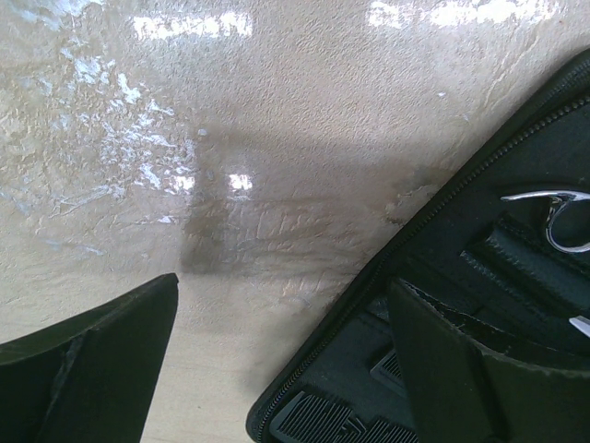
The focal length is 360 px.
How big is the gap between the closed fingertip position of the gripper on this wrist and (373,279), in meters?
0.038

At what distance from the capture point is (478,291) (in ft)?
0.479

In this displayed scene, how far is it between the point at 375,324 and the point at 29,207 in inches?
6.00

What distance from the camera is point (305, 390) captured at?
16.2 cm

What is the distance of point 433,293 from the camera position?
148mm

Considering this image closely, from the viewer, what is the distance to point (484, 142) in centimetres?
12.6

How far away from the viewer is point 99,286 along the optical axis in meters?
0.164

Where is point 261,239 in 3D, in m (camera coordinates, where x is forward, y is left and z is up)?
(0.149, 0.016, -0.006)

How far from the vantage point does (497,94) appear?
0.118 metres

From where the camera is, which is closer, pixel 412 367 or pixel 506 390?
pixel 506 390

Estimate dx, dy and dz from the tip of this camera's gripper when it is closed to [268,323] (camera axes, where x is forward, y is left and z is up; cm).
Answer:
(2.2, 0.7, -2.3)

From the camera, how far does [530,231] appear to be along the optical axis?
0.131 m

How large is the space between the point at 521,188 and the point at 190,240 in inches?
4.98

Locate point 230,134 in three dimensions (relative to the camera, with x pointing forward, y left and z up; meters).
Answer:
(0.129, 0.025, 0.032)

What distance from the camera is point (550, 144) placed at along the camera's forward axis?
0.115m

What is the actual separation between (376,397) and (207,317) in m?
0.088

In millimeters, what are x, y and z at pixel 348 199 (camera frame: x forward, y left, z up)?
(139, -18, 9)

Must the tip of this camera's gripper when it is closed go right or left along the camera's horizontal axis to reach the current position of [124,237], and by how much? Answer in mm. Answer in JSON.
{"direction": "left", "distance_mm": 66}

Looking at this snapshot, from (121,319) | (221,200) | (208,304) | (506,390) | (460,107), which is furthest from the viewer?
(208,304)

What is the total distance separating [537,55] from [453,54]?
26mm

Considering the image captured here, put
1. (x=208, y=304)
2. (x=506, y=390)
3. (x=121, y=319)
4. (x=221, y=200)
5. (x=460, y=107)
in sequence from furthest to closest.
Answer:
(x=208, y=304) → (x=221, y=200) → (x=460, y=107) → (x=121, y=319) → (x=506, y=390)

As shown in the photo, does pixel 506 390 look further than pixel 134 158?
No

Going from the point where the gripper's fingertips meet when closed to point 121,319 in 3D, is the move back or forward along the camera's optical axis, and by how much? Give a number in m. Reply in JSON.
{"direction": "back", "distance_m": 0.048}

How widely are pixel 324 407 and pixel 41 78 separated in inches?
6.85

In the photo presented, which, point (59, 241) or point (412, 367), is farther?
point (59, 241)

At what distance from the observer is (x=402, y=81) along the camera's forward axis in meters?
0.118

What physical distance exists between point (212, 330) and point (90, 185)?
85 mm
